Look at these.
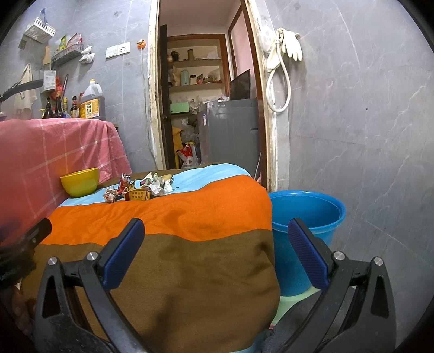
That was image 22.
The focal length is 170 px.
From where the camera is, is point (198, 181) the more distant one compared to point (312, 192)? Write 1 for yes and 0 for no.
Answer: 0
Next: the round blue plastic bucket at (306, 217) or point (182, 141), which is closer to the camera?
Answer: round blue plastic bucket at (306, 217)
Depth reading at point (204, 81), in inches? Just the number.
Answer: 81.3
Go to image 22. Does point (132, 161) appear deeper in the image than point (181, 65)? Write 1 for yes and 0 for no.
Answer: 0
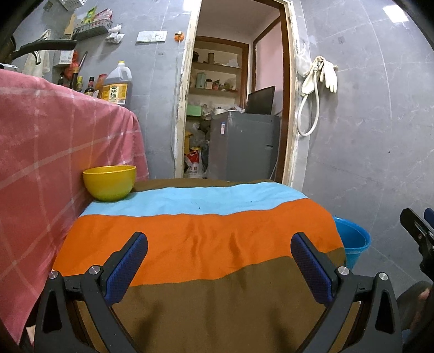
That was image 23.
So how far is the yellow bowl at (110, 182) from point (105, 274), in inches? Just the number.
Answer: 11.7
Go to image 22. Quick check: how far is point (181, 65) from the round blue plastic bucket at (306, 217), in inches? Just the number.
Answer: 91.6
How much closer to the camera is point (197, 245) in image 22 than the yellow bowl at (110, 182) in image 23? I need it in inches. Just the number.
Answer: 3.7
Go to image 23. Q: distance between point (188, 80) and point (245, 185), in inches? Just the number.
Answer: 27.5
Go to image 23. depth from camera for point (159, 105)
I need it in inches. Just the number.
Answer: 31.8
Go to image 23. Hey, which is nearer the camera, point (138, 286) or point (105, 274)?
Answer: point (105, 274)
